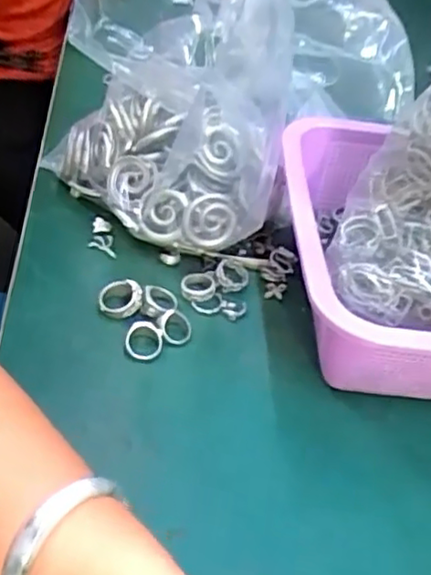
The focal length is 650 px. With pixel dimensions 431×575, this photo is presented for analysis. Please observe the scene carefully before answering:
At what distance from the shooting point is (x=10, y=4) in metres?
0.838

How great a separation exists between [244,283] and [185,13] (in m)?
0.174

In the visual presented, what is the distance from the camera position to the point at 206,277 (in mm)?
455

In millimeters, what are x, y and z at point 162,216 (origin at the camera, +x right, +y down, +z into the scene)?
(-37, -49, 454)

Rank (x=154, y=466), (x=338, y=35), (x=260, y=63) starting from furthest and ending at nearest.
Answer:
(x=338, y=35)
(x=260, y=63)
(x=154, y=466)

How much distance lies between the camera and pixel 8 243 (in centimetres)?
156.1

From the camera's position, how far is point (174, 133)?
18.02 inches

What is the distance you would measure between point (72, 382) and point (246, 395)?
0.345 feet

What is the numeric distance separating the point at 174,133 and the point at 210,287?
110 millimetres

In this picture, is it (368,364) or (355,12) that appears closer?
(368,364)

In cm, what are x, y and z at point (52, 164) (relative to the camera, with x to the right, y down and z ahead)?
(-13.2, -9.9, 52.7)

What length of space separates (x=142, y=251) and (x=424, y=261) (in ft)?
0.630

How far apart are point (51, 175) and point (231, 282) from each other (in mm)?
174

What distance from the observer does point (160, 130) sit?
45.7cm

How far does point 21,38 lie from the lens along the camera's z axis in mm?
830

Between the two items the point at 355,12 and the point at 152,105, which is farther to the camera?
the point at 355,12

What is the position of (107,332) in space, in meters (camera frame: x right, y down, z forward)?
(-0.069, 0.028, 0.411)

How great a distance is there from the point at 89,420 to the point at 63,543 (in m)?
0.129

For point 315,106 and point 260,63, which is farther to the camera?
point 260,63

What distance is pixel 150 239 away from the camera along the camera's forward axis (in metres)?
0.462

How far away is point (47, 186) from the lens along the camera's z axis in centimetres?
51.3

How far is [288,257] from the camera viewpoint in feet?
1.551

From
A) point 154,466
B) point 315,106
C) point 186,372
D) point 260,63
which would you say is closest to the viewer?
point 154,466
